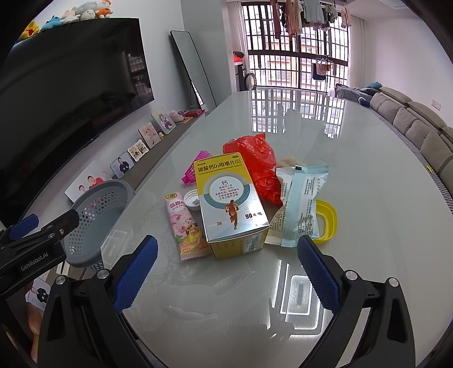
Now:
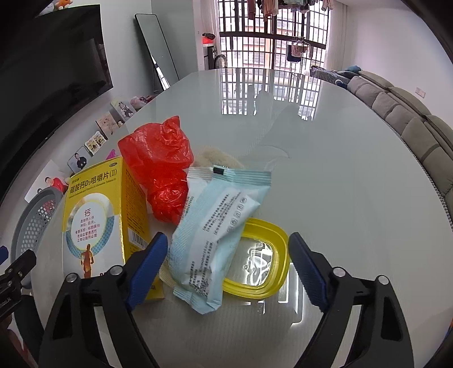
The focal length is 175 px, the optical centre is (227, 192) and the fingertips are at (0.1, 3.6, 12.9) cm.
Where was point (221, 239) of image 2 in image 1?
[314, 199]
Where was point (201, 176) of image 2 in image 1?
[286, 172]
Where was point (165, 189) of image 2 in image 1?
[263, 179]
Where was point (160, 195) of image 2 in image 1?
[260, 182]
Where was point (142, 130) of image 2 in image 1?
[247, 140]
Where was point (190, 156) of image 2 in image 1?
[275, 160]
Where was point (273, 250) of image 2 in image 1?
[325, 220]
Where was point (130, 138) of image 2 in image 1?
[241, 143]
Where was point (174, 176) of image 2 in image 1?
[266, 172]
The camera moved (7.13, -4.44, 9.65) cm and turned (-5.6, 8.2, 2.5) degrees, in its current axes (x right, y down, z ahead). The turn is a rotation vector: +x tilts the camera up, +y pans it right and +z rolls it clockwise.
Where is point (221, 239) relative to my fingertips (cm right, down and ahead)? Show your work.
Same point in image 1: (314, 199)
Lens distortion: small
With the camera's turn undone = (314, 199) rotated by (5.6, -8.2, -2.5) degrees = (285, 179)
Disparity in x = 285 - 221 = 64 px
Pixels from centre = 285 - 227 = 58 px
Depth = (focal length * move right - pixels from centre * move ahead) / disparity = (175 * 7.13 - 58 * 9.65) / 64 = (1247.75 - 559.7) / 64 = 688.05 / 64 = 10.8 cm
Right of the camera = (x - centre x) * depth / focal length = (221 - 227) * 10.8 / 175 = -0.4 cm
Down from the camera = (y - centre y) * depth / focal length = (239 - 192) * 10.8 / 175 = 2.9 cm
Offset = (right, down, depth) - fingertips = (-0.4, 2.9, 10.8) - (0.1, 3.6, 12.9) = (-0.5, -0.7, -2.1) cm
If I closed now, would that point be between the fingertips? maybe
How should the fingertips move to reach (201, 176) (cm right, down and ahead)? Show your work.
Same point in image 1: (286, 172)
Lens distortion: too large to triangulate
Estimated depth: about 13.8 cm
Right of the camera = (x - centre x) * depth / focal length = (201 - 227) * 13.8 / 175 = -2.1 cm
Down from the camera = (y - centre y) * depth / focal length = (176 - 192) * 13.8 / 175 = -1.3 cm
Offset = (right, down, depth) - fingertips = (-2.1, -1.3, 13.8) - (0.1, 3.6, 12.9) = (-2.2, -4.9, 0.9) cm
If I closed now, would that point be between the fingertips? no
